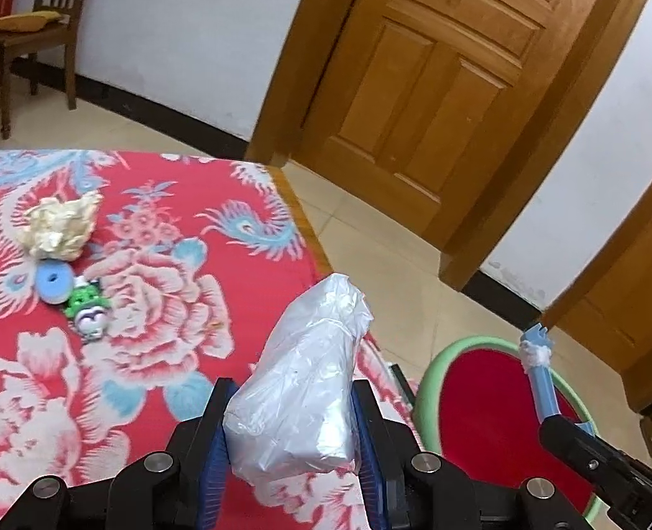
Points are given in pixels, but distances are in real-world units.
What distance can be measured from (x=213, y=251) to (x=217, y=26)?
1271mm

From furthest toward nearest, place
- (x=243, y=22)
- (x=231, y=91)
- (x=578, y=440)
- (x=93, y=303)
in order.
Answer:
(x=231, y=91)
(x=243, y=22)
(x=93, y=303)
(x=578, y=440)

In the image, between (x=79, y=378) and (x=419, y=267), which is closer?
(x=79, y=378)

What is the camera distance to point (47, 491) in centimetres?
5.2

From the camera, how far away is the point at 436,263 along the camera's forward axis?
1539 mm

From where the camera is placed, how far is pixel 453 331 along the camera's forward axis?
127.0cm

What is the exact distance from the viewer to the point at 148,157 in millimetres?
370

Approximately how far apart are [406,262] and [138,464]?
142.8 cm

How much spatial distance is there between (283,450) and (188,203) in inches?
11.56

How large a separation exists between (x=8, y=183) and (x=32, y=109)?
1.618 m

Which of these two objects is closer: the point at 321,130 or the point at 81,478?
the point at 81,478

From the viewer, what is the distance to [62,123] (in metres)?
1.294

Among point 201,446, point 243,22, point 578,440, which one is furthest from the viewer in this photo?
point 243,22

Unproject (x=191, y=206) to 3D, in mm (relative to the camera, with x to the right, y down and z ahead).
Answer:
(-123, -55, 338)

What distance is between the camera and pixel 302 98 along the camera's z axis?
54.51 inches

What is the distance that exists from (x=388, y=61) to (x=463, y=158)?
1.555 ft

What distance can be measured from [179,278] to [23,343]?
4.93 inches

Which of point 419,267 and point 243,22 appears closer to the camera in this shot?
point 243,22

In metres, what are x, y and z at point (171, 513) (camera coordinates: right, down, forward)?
(-0.029, 0.048, 0.058)

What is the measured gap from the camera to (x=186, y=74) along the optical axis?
1320mm

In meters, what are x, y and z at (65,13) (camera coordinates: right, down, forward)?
(-1.079, -1.120, 1.099)

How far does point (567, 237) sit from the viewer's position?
1198mm

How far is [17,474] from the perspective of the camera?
127 millimetres
